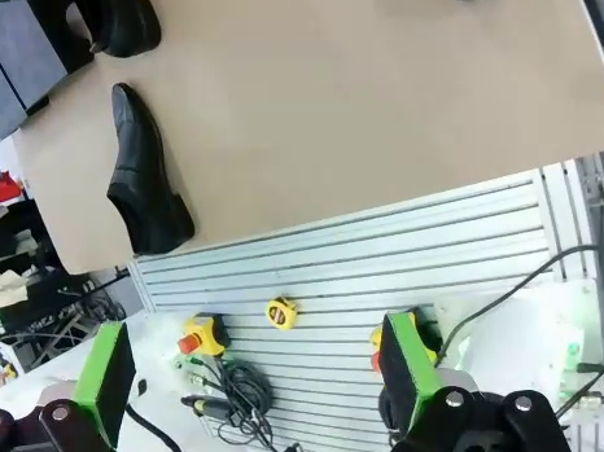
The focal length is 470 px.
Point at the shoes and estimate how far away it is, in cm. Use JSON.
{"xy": [147, 179], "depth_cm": 67.9}
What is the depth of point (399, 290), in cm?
68.1
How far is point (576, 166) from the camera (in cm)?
45.6
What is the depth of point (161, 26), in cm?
63.7
